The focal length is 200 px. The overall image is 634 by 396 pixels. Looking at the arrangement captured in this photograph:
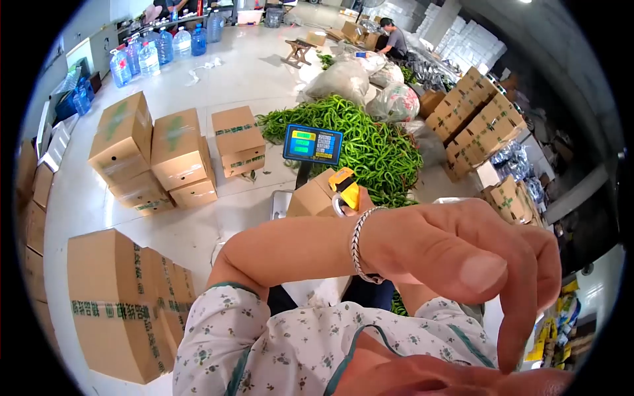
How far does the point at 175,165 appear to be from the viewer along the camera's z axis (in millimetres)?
603

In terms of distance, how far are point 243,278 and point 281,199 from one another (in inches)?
28.94

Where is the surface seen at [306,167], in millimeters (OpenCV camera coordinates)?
(-86, -155, 947)

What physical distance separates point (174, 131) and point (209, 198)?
389mm

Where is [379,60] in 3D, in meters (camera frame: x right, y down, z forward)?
(0.654, -1.653, 1.909)

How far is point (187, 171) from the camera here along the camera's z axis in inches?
26.62

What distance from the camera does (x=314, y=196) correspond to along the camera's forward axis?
0.638 m

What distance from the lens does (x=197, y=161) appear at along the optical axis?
2.176ft

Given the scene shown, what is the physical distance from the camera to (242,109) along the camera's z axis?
98.1 cm

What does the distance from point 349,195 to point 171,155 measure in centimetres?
64.4

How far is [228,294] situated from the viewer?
17.5 cm

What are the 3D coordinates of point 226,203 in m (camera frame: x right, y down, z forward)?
(-0.480, 0.014, 0.916)

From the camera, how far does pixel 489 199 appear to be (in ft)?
3.723

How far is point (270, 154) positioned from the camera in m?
1.154

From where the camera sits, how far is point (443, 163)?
59.68 inches
